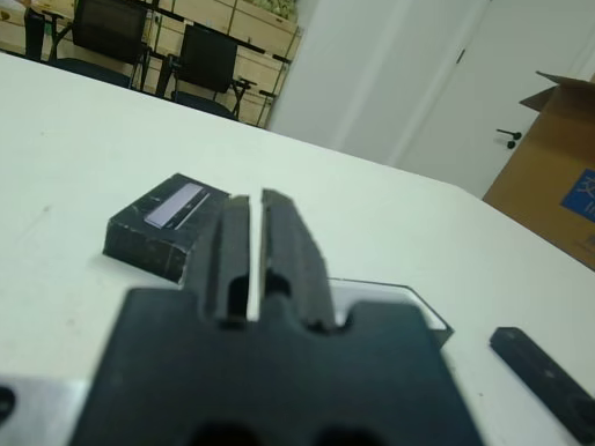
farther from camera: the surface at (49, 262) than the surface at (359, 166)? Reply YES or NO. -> NO
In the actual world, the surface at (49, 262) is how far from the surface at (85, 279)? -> 1.8 centimeters
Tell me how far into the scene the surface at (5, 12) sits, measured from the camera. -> 105.0 centimeters
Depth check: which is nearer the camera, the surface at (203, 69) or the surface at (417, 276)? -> the surface at (417, 276)
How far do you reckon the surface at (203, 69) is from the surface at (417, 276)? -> 137.9 centimeters
